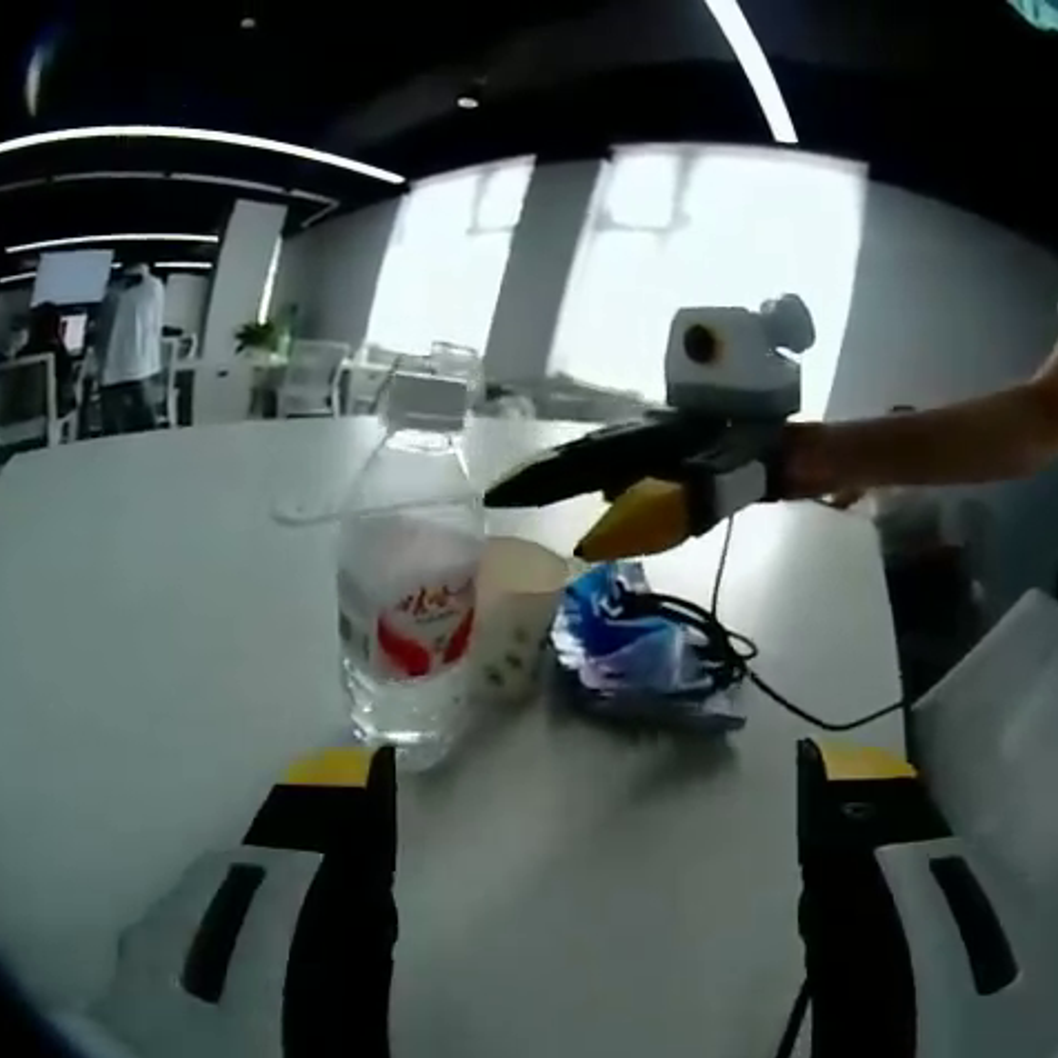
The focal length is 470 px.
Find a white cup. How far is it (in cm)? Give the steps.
Location: (525, 576)
Opposite edges: (482, 698), (537, 545)
Size in the image = sqrt((537 - 482)^2 + (698 - 545)^2) = 163 px
Real size ≈ 9.9 cm
Distance = focal length * real size / size in the image = 470 * 9.9 / 163 = 28.5 cm
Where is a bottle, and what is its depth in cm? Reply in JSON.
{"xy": [412, 527], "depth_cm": 15.6}
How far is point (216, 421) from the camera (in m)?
2.217
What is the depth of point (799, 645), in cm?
41.6
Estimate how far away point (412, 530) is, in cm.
15.6
